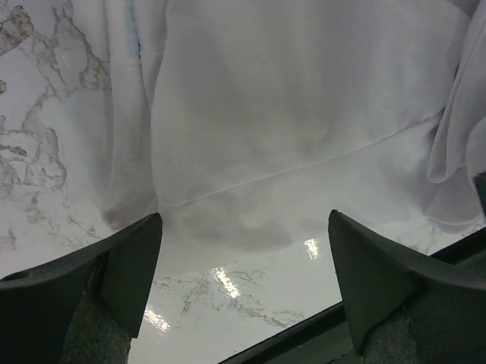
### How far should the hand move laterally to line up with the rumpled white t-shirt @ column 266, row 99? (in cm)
right: 1.2 centimetres

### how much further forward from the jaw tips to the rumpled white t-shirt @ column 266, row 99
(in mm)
approx. 58 millimetres

